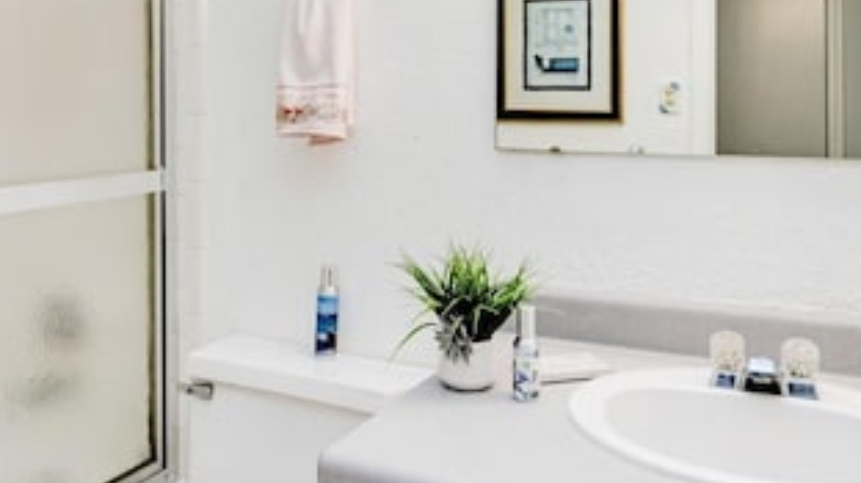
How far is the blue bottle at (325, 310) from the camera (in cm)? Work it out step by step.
Edge pixels: (330, 266), (325, 355)
Real span ≈ 18.9 cm
Apparent span = √((330 − 325)² + (355 − 266)²) = 89 px
Focal length ≈ 810 px
Distance = focal length × real span ÷ apparent span = 810 × 18.9 ÷ 89 = 172.0 cm
